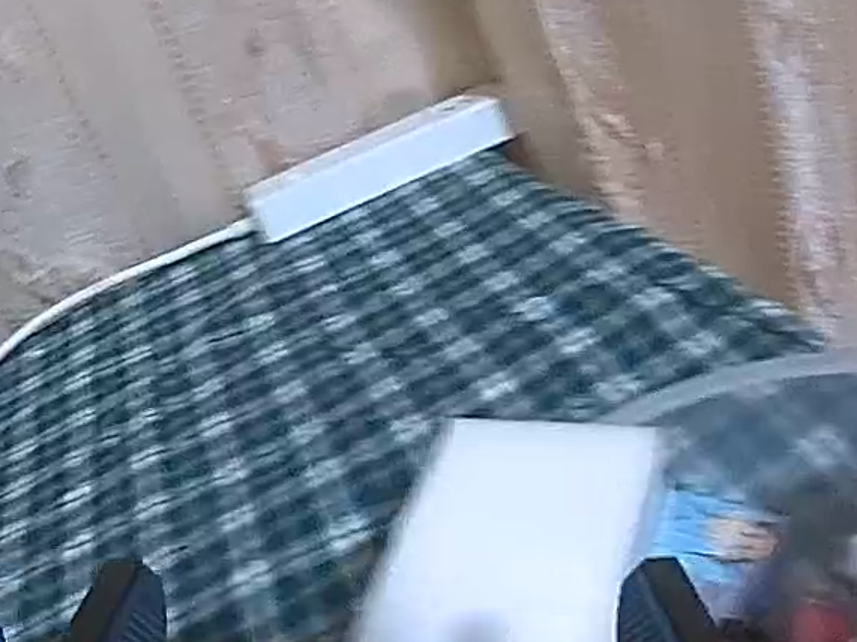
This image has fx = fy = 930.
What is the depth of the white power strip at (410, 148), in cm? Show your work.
Physical size ≈ 17.7 cm
Edges: (250, 220), (503, 108)
Apparent size = √((503 − 250)² + (220 − 108)²) = 277 px
Depth = focal length × physical size / apparent size = 930 × 17.7 / 277 = 59.4 cm
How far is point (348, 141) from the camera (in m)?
0.61
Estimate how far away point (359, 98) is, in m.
0.60
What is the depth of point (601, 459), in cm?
22.1
